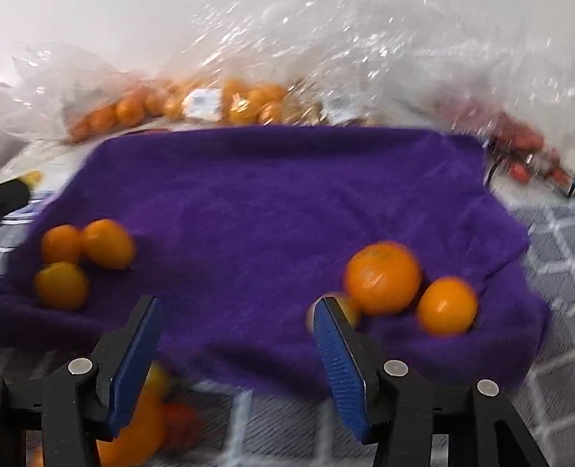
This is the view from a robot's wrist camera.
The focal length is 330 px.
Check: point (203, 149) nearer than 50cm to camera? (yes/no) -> yes
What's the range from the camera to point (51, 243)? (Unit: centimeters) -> That's 18.3cm.
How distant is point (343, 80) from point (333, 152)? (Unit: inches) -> Close to 3.3in.
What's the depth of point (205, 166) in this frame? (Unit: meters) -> Estimated at 0.288m.
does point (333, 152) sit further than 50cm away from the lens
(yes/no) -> no
